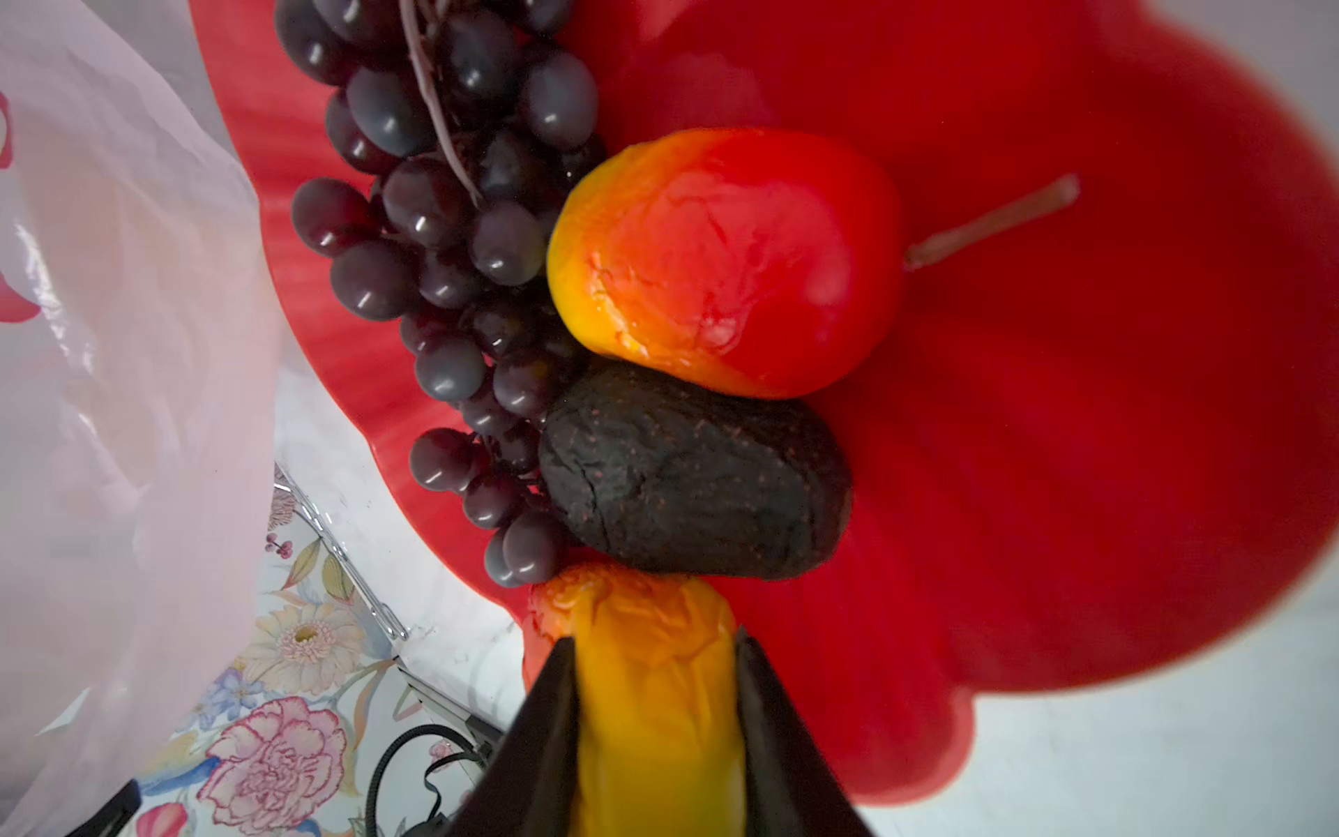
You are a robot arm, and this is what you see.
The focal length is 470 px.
* **depth reading for the yellow-to-red mango @ x=727, y=242 (mm):** 75
* **approx. length of the yellow-to-red mango @ x=727, y=242 (mm):** 66
* **the avocado depth (from camera) (mm):** 101
